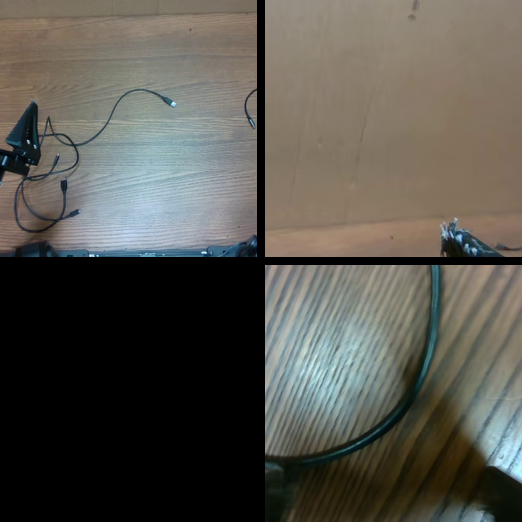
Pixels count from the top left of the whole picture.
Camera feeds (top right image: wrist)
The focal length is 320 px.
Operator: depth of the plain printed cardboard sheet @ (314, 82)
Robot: ~61.9cm.
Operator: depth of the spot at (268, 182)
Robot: ~65.9cm.
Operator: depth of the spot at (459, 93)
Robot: ~79.3cm.
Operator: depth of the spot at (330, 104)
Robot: ~65.5cm.
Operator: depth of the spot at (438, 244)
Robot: ~82.2cm.
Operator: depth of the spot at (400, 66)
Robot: ~69.5cm.
